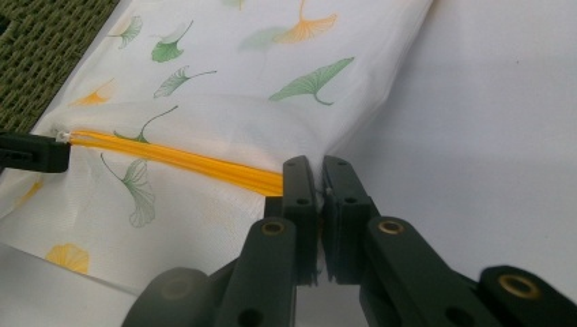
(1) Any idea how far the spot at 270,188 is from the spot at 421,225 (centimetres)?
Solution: 7.8
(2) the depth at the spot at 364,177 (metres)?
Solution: 0.169
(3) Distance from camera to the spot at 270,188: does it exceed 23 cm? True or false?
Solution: false
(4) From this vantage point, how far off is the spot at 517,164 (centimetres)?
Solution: 14.2
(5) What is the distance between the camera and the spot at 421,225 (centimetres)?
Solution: 14.7
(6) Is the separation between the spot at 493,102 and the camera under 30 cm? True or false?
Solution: true
